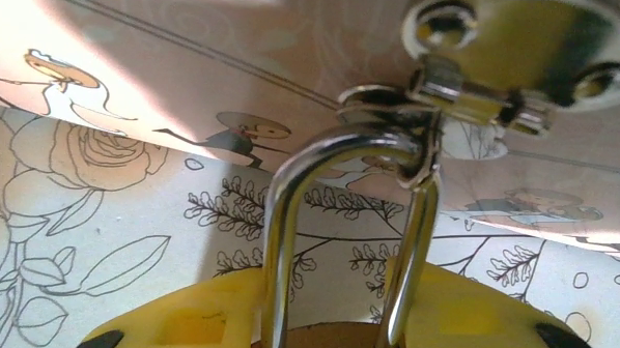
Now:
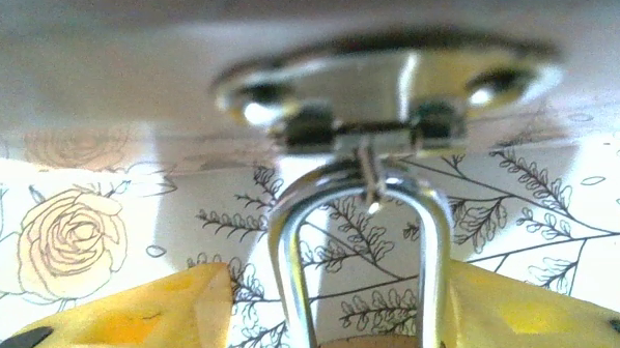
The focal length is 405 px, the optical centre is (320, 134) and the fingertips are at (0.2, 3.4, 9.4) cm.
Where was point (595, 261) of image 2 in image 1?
[551, 256]
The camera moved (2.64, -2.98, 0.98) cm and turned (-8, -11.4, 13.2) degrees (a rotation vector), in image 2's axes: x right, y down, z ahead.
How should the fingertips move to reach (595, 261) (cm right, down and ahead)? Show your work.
In image 1: (551, 256)
Lens distortion: small
With the camera's turn undone = (551, 256) rotated by (8, 11.4, -13.2) degrees = (684, 138)
Disparity in y = 138 - 261 = -123 px
Pixels from centre = 138 - 134 = 4 px
Depth = (focal length * move down - pixels from centre * move ahead) / disparity = (405 * (-2.98) - 4 * 0.98) / (-123) = (-1206.9 - 3.92) / (-123) = -1210.82 / (-123) = 9.8 cm
Right of the camera = (x - centre x) * depth / focal length = (595 - 320) * 9.8 / 405 = 6.7 cm
Down from the camera = (y - centre y) * depth / focal length = (261 - 134) * 9.8 / 405 = 3.1 cm
Offset = (right, down, depth) - fingertips = (6.7, 3.1, 9.8) - (0.2, 3.4, 9.4) = (6.5, -0.3, 0.4) cm
If I closed now, would that point be between the fingertips? no
